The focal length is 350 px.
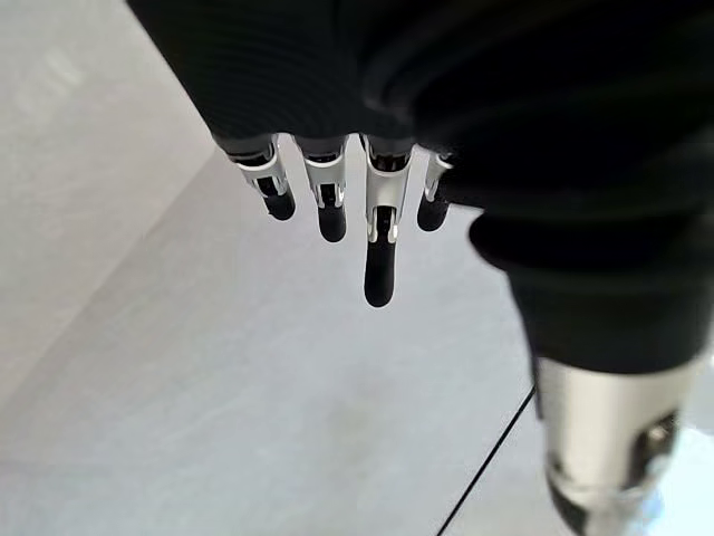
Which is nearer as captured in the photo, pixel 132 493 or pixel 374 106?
pixel 374 106

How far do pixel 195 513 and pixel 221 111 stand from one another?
0.636 m

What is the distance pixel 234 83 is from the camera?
0.066 metres

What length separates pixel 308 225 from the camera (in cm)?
71.2

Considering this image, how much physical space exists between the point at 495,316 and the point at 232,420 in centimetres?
45.5

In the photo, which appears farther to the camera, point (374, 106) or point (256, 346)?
point (256, 346)

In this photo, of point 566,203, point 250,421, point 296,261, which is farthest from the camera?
point 296,261

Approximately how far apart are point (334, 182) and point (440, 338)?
1.298 feet

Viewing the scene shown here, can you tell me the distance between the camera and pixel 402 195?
0.564ft

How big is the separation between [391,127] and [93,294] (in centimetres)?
97.7

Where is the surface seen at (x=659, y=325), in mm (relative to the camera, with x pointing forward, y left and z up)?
(90, -75, -10)

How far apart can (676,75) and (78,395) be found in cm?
92.8

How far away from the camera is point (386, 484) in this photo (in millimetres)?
473

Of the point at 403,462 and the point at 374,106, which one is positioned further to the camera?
the point at 403,462

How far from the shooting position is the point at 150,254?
811 millimetres

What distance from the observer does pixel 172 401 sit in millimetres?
627

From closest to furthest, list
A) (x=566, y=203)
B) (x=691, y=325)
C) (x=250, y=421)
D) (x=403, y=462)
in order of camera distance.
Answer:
(x=566, y=203), (x=691, y=325), (x=403, y=462), (x=250, y=421)

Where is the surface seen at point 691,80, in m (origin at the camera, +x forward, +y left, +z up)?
(0.061, -0.058, 0.037)

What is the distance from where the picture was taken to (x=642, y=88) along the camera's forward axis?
0.204 ft

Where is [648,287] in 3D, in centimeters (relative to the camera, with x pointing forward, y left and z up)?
(8.2, -6.6, 0.0)

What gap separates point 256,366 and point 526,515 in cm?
44.8

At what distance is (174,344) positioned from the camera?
0.679 meters

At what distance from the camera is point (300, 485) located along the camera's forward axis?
50.4 cm
